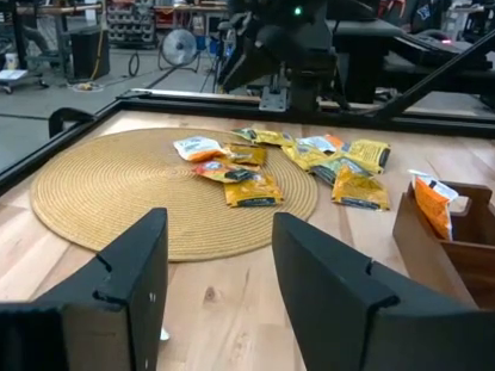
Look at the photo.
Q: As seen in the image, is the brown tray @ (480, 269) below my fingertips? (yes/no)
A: Yes
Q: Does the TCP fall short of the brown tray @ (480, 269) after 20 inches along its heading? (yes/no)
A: No
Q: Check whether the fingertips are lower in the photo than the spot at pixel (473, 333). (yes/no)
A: No
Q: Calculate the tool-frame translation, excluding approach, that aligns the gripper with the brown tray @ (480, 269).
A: Right 9.0 inches, down 5.4 inches
